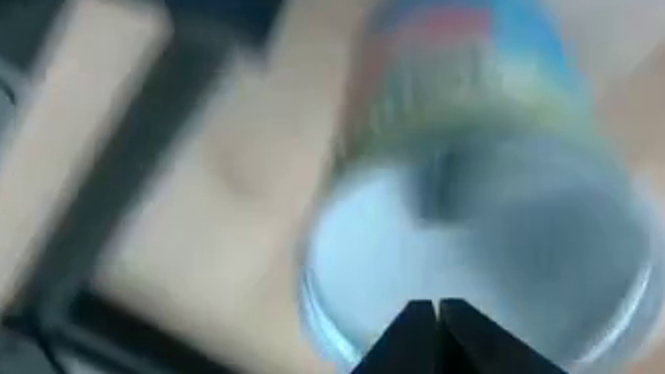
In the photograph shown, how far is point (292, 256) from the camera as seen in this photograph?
24.1 cm

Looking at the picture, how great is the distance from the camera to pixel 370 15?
192 mm

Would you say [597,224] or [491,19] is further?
[491,19]

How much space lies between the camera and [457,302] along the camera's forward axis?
0.105 m

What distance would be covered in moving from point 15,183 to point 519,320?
0.639ft

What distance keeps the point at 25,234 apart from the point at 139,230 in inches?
1.79

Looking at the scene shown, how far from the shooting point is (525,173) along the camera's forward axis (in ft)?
0.370

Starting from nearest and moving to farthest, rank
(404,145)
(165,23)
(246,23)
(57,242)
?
1. (404,145)
2. (246,23)
3. (165,23)
4. (57,242)

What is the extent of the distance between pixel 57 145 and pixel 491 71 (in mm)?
161

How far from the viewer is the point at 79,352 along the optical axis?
0.837 feet

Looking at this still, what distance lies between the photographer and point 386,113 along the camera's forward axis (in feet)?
0.400

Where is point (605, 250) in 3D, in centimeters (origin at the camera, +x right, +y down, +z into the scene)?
(5.0, 1.2, 11.6)

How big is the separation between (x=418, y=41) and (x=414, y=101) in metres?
0.032

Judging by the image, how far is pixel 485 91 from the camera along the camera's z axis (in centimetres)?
11.9

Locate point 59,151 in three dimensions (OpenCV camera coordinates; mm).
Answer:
(-93, -12, 230)

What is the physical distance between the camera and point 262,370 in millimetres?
275

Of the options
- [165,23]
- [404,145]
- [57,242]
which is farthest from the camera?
[57,242]

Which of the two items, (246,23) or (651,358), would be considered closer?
(246,23)

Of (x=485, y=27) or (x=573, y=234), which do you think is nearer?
(x=573, y=234)

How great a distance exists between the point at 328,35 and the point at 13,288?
148 mm

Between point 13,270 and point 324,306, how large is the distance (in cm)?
19.0

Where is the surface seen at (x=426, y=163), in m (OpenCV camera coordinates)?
(0.016, -0.004, 0.111)

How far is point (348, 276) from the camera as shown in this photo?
116 millimetres
